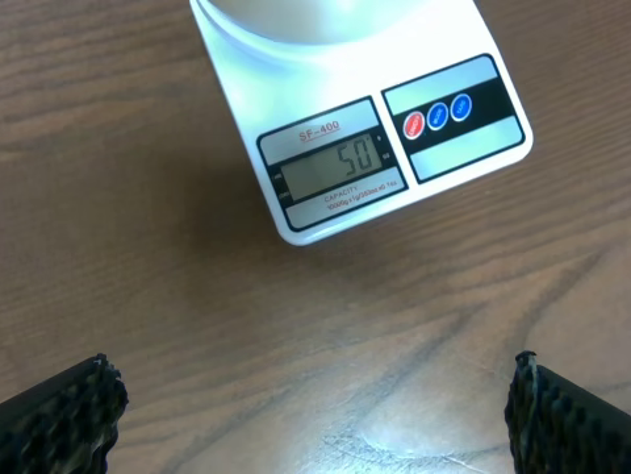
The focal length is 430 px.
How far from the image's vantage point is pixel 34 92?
0.244 meters

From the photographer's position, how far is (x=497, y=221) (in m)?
0.242

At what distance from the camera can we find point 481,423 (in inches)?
8.73

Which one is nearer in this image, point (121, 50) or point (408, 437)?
point (408, 437)

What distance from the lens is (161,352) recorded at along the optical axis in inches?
8.70

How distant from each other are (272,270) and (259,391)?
63mm

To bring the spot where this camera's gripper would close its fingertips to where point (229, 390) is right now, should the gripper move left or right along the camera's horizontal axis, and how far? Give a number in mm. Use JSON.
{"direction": "left", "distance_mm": 44}

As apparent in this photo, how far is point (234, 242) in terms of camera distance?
9.13 inches

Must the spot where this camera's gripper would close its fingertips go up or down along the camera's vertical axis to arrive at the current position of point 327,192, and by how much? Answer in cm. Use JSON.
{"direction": "up", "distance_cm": 5.7}

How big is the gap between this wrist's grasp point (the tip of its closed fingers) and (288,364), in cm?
13.2

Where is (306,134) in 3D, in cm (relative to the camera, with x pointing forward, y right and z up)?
(22.7, -0.4, 5.4)

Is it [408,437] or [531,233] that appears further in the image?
[531,233]

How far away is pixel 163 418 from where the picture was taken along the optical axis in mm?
216

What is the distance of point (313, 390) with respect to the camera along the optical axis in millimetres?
221

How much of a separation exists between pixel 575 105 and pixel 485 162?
0.076m

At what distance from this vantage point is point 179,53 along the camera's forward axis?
252mm

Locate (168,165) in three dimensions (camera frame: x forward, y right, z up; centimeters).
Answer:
(23.9, -8.2, 4.0)

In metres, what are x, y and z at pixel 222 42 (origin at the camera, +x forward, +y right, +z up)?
(0.230, -0.050, 0.105)

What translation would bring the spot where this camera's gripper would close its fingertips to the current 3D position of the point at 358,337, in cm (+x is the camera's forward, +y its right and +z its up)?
(13.2, 2.3, -1.9)

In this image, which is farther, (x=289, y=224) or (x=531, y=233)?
(x=531, y=233)

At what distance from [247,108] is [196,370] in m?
0.139

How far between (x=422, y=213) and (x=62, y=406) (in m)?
0.199

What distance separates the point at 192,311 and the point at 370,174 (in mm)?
119

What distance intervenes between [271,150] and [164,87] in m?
0.080

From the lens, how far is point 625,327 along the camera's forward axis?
0.766 feet
